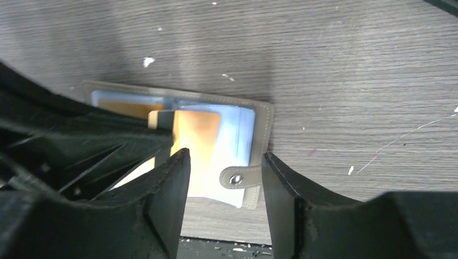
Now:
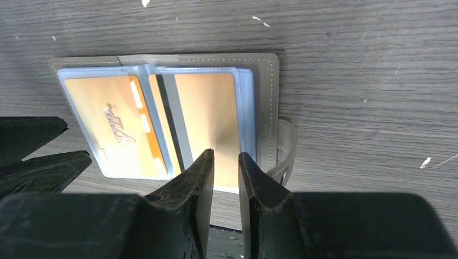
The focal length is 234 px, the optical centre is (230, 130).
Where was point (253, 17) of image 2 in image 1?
[223, 74]
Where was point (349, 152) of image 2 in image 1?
[298, 166]
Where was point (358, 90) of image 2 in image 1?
[298, 121]
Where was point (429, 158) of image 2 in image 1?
[352, 167]
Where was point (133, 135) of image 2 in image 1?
hidden
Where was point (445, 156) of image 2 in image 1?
[362, 165]
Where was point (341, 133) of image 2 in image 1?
[291, 152]
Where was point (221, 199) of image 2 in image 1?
[207, 212]
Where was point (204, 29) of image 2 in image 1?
[189, 82]
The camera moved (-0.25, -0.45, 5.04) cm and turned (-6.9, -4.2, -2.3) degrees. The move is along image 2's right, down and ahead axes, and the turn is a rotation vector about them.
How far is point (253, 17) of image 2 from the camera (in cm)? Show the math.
In image 1: (223, 74)
Lens distortion: small
With the camera's turn undone = (223, 74) rotated by (6.9, 4.2, 2.3) degrees = (243, 43)
Shift in y = 43 - 17 = 26 px
Pixels from centre = 43 - 130 = -87 px
Depth = (focal length * move down - pixels from centre * move ahead) / shift = (234 * (-0.45) - (-87) * 5.04) / 26 = (-105.3 - (-438.48)) / 26 = 333.18 / 26 = 12.8 cm
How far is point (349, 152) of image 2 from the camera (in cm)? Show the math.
In image 1: (298, 166)
Lens distortion: small
With the camera's turn undone = (298, 166) rotated by (6.9, 4.2, 2.3) degrees = (315, 141)
Shift in x = 315 - 349 = -34 px
Pixels from centre = 315 - 230 = 85 px
Depth = (focal length * move right - pixels from centre * move ahead) / shift = (234 * (-0.25) - 85 * 5.04) / (-34) = (-58.5 - 428.4) / (-34) = -486.9 / (-34) = 14.3 cm
